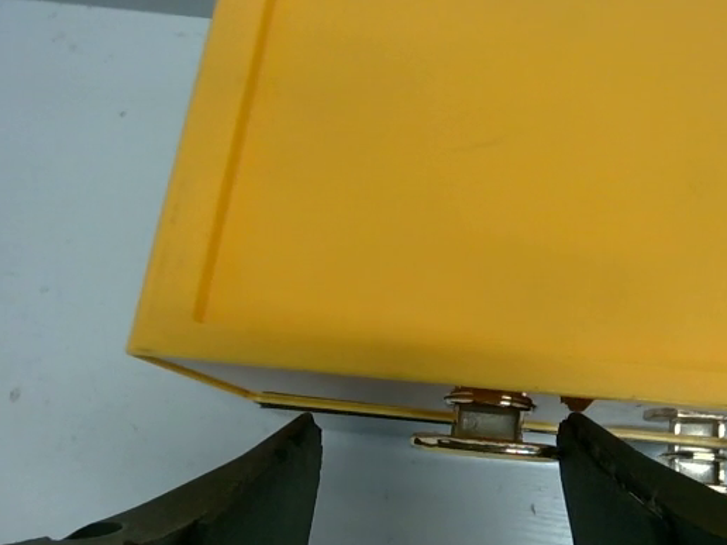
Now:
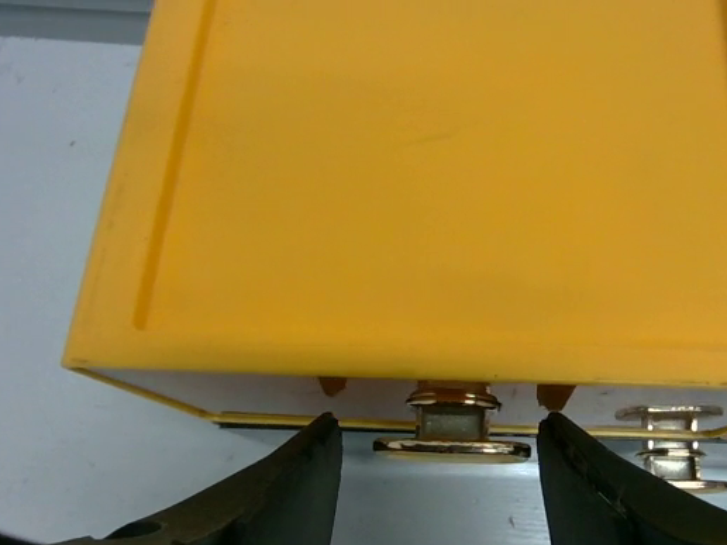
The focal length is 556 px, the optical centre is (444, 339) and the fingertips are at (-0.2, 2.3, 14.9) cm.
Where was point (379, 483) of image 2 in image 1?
[407, 463]
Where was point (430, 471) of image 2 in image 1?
[458, 458]
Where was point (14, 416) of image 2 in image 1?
[65, 377]
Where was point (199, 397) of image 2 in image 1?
[245, 380]
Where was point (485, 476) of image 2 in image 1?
[510, 465]
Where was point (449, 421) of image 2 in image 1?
[485, 419]
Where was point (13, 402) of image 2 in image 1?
[64, 363]
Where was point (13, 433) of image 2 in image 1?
[63, 393]
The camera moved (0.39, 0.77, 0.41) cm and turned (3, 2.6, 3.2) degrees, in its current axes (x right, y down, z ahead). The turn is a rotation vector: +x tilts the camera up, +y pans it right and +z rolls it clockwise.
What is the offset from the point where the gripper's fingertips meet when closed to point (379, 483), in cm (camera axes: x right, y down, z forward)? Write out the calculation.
Same point in image 1: (407, 463)
Lens distortion: small
Without the rotation = (407, 463) rotated by (-3, -2.6, -3.2) degrees = (389, 497)
Shift in y = 497 - 483 = 14 px
Pixels from centre = 497 - 339 = 158 px
Depth = (focal length * move down - pixels from centre * move ahead) / shift = (556 * 0.77 - 158 * 0.41) / 14 = (428.12 - 64.78) / 14 = 363.34 / 14 = 26.0 cm
Right of the camera = (x - centre x) * depth / focal length = (379 - 444) * 26.0 / 556 = -3.0 cm
Down from the camera = (y - centre y) * depth / focal length = (483 - 339) * 26.0 / 556 = 6.7 cm
From the fingertips = (right, down, depth) - fingertips = (-3.0, 6.7, 26.0) - (-0.2, 2.3, 14.9) = (-2.8, 4.4, 11.1) cm
Between the fingers? no
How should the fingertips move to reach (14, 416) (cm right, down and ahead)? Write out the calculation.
Same point in image 1: (65, 377)
Lens distortion: small
Without the rotation = (65, 377) rotated by (-3, -2.6, -3.2) degrees = (28, 431)
Shift in y = 431 - 416 = 15 px
Pixels from centre = 431 - 339 = 92 px
Depth = (focal length * move down - pixels from centre * move ahead) / shift = (556 * 0.77 - 92 * 0.41) / 15 = (428.12 - 37.72) / 15 = 390.4 / 15 = 26.0 cm
Right of the camera ≈ -20.4 cm
Down from the camera ≈ 3.7 cm
From the fingertips = (right, down, depth) - fingertips = (-20.4, 3.7, 26.0) - (-0.2, 2.3, 14.9) = (-20.2, 1.4, 11.1) cm
Between the fingers? no
